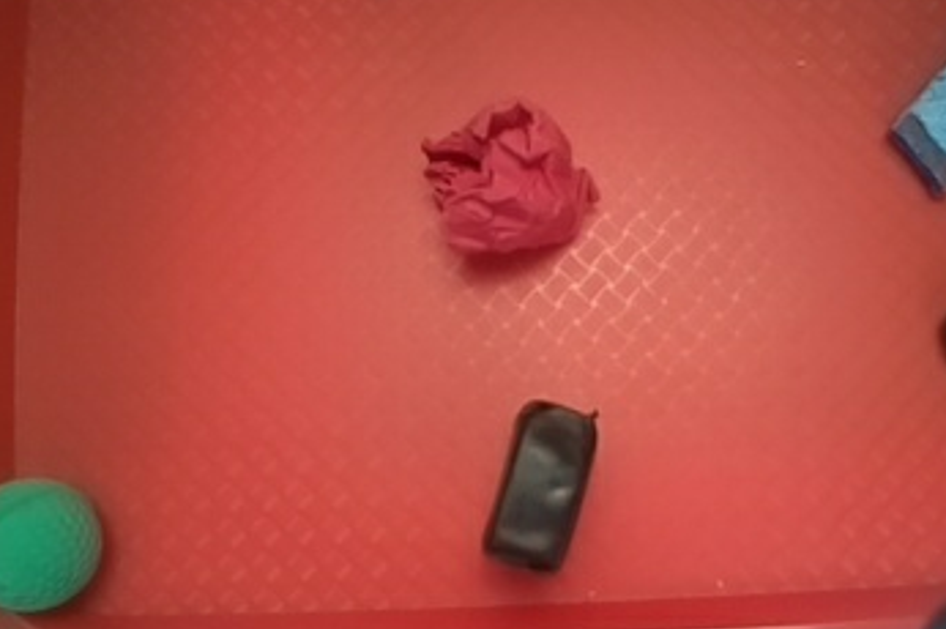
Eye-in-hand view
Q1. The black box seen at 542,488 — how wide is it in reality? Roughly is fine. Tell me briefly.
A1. That'd be about 1 inch.

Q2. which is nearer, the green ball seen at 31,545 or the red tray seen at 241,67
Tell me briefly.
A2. Closer: the green ball

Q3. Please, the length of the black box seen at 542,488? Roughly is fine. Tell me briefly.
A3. around 2 inches

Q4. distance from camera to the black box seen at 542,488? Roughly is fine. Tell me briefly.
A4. Close to 10 inches.

